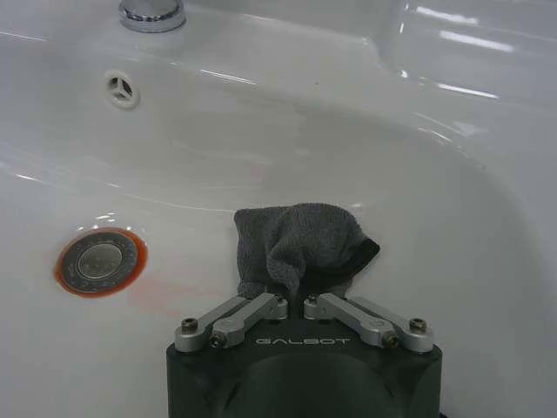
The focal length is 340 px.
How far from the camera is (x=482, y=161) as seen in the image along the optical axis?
21.2cm

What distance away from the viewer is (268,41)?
10.47 inches

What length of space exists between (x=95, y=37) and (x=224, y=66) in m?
0.103

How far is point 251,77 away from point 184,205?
121 millimetres

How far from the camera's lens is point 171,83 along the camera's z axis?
245 mm

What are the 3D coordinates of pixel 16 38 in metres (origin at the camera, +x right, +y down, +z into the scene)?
(-0.192, -0.128, 0.251)

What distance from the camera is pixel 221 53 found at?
0.252 meters

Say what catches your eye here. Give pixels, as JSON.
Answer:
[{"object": "black towel", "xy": [300, 244]}]

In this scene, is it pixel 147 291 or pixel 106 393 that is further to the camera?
pixel 147 291

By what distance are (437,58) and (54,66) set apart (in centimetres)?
28.9

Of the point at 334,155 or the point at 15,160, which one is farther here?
the point at 15,160

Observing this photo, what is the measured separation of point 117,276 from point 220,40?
7.94 inches

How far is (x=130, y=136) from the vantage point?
0.280m

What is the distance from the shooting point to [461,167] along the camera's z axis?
213 millimetres

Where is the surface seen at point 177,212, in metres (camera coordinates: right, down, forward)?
(-0.084, 0.002, 0.293)

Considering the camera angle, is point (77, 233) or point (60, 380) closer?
point (60, 380)

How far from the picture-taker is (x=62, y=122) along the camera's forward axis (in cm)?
28.2

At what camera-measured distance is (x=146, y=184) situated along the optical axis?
29.7 centimetres
